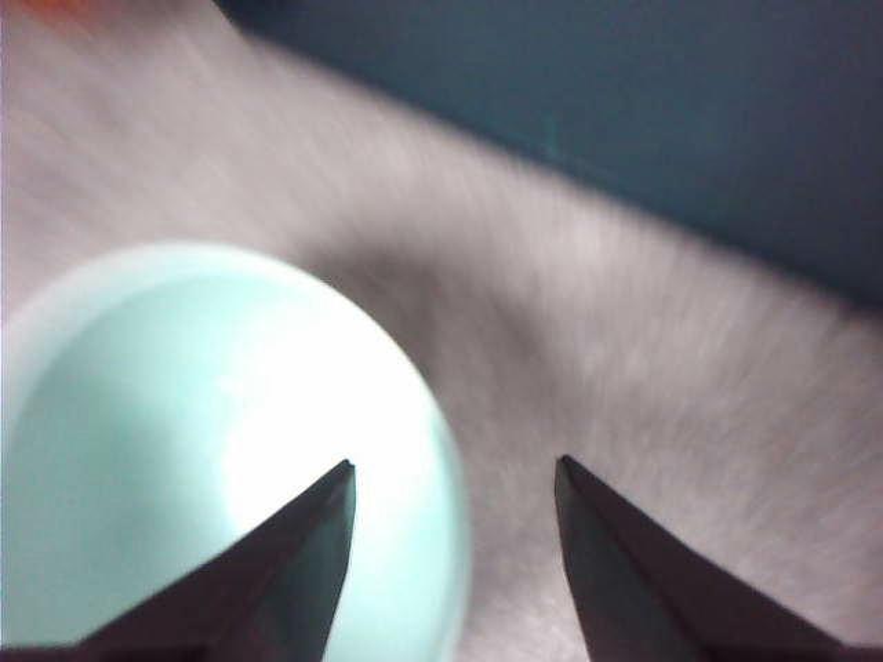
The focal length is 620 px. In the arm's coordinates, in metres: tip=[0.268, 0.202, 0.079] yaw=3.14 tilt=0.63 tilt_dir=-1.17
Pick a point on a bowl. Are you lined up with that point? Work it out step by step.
Bowl: pixel (167, 442)
Where the gripper would land if lowered straight down: (506, 473)
Offset right in the picture ≈ -0.092 m
Offset up in the picture ≈ 0.008 m
Picture right, in the arm's axes = (cos(yaw), sin(yaw)) = (cos(3.14), sin(3.14)) = (-1.000, 0.002)
Picture up, in the arm's axes = (-sin(yaw), cos(yaw)) = (-0.002, -1.000)
Move = offset right · picture right + offset up · picture up = -0.092 · (-1.000, 0.002) + 0.008 · (-0.002, -1.000) = (0.092, -0.008) m
Target = tip + move = (0.268, 0.202) + (0.092, -0.008) = (0.360, 0.194) m
Length of the move = √(0.092² + (-0.008)²) = 0.092 m
Lined up (within 0.02 m)? 0.092 ≥ 0.02, so no
